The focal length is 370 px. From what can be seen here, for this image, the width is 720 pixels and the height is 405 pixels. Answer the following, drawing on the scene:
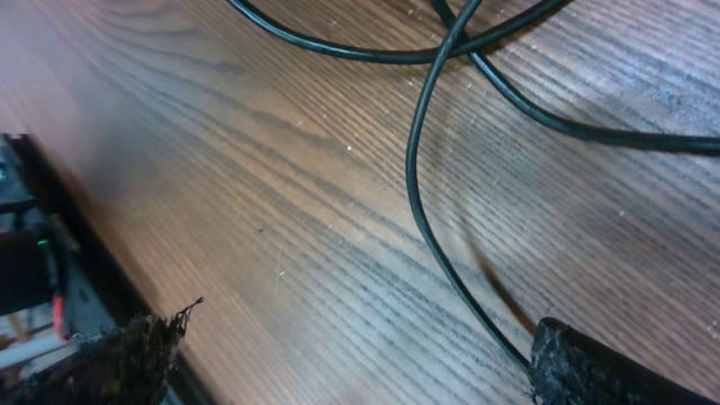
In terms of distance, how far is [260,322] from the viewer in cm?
22.2

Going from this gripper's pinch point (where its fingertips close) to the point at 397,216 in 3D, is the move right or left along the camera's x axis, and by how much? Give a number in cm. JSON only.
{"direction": "right", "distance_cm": 1.9}

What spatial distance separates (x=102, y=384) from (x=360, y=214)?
12.3cm

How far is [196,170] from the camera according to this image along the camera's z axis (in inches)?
9.32

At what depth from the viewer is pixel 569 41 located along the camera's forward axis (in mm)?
126

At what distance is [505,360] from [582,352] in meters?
0.083

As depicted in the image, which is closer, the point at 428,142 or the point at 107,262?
the point at 428,142

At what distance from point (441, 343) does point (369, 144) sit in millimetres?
96

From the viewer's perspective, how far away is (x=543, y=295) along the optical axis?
0.140 m

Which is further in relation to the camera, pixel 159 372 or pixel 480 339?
pixel 480 339

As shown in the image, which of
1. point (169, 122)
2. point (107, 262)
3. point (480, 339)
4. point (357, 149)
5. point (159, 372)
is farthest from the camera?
point (107, 262)

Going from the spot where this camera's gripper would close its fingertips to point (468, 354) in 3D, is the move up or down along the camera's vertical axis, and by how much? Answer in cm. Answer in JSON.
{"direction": "down", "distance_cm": 3.2}

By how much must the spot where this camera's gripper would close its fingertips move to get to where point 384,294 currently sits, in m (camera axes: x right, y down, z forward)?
(0.013, 0.010, 0.081)

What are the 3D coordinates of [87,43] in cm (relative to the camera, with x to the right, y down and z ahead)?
(-21.5, -12.6, 28.9)

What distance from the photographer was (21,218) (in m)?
0.295

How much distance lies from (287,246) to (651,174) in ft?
0.538

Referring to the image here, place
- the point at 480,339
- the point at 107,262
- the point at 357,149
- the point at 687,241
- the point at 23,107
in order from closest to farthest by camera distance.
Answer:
the point at 687,241, the point at 480,339, the point at 357,149, the point at 107,262, the point at 23,107

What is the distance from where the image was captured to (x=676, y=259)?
0.388ft

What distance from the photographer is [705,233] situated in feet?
0.374

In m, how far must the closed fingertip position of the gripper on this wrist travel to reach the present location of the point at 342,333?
0.103

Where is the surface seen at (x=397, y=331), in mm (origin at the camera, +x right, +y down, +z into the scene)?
(19, 63, 174)

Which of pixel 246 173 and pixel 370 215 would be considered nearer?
pixel 370 215

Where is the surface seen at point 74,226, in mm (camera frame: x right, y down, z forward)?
(-241, 22, 309)

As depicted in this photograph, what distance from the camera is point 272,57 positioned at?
19.4 centimetres

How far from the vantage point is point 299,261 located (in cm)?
20.1

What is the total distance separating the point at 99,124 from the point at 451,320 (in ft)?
0.999
